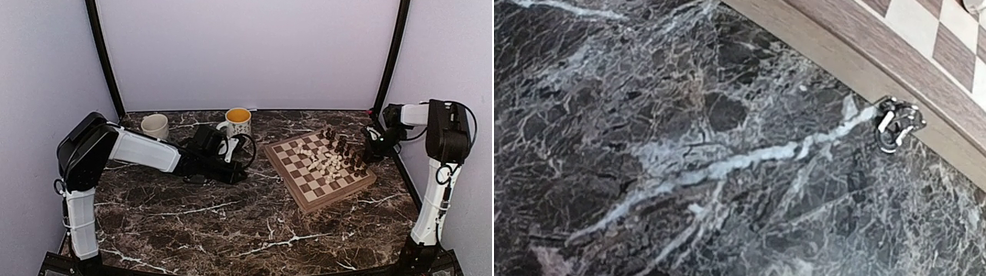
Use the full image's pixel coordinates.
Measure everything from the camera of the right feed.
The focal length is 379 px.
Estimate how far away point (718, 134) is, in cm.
14.2
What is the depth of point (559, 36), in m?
0.127
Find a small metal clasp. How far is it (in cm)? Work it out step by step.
Pixel: (897, 124)
Endpoints: (874, 136), (912, 104)
Size in the image = √((912 − 874)² + (136 − 104)²) = 50 px
Actual size ≈ 2.3 cm
Depth = focal length × actual size / size in the image = 379 × 2.3 / 50 = 17.4 cm
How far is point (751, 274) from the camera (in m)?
0.130
